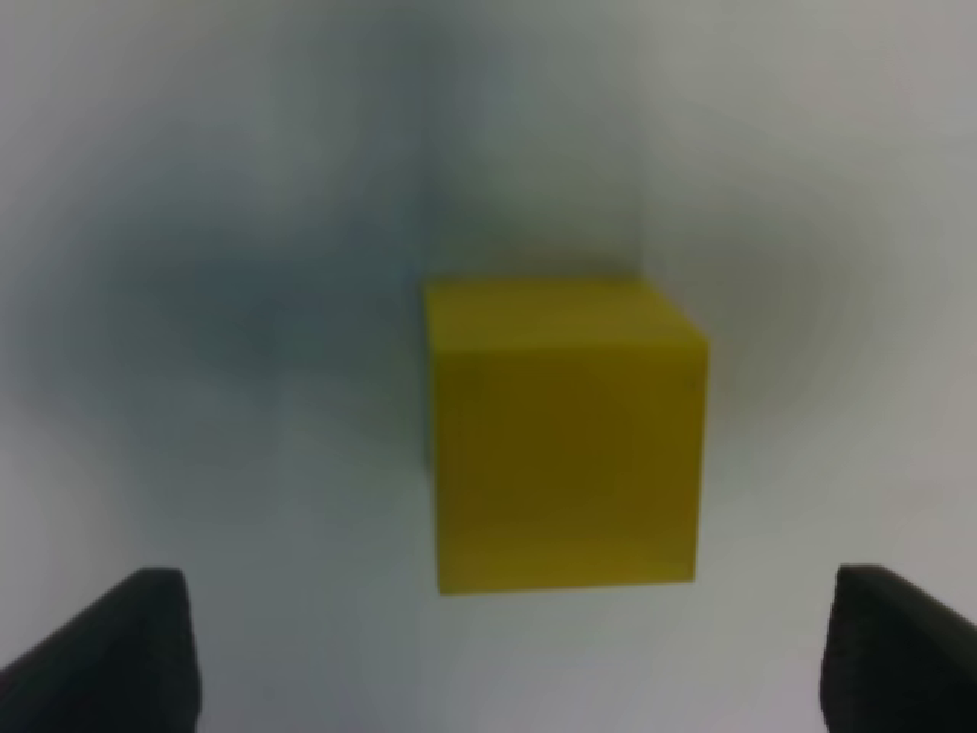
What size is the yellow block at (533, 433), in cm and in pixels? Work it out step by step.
Real size ≈ 4.2 cm
Edge pixels: (434, 438), (702, 426)
Size in the image = √((702 - 434)² + (438 - 426)²) = 268 px
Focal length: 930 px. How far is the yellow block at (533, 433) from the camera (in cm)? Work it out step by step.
Distance = focal length × real size / size in the image = 930 × 4.2 / 268 = 14.6 cm
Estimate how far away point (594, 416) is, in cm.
14.4
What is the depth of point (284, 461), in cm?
18.9
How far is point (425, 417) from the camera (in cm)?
18.9
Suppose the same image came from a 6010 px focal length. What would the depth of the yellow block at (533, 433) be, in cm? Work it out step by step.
Distance = focal length × real size / size in the image = 6010 × 4.2 / 268 = 94.2 cm
